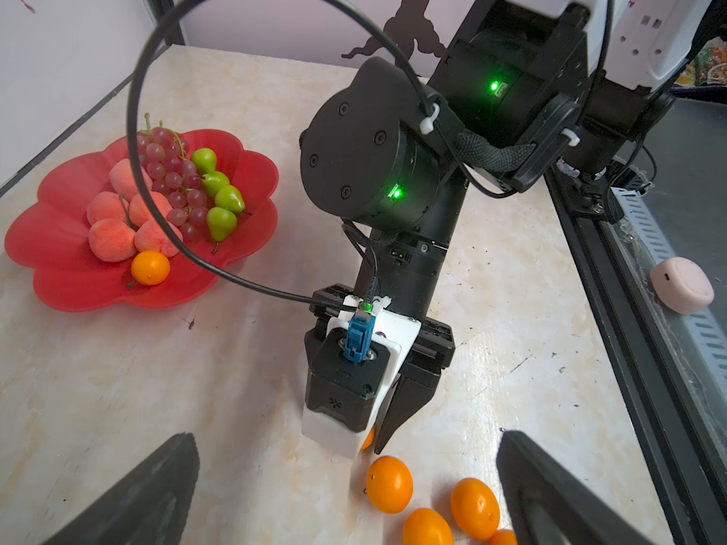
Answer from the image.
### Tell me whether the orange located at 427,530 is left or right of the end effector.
right

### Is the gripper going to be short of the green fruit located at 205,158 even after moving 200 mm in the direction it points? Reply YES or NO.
YES

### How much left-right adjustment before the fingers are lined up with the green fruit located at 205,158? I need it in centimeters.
left 16.4 cm

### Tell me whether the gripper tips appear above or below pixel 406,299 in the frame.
below

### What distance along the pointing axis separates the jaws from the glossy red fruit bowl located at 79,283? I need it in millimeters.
198 mm

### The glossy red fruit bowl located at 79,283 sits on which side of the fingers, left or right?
left

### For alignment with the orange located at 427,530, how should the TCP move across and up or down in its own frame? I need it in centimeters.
right 5.5 cm / down 14.7 cm

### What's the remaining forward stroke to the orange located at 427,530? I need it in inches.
2.0 in

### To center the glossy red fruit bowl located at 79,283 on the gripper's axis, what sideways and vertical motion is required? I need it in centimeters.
left 24.3 cm / down 5.5 cm

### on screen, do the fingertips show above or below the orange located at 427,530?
above

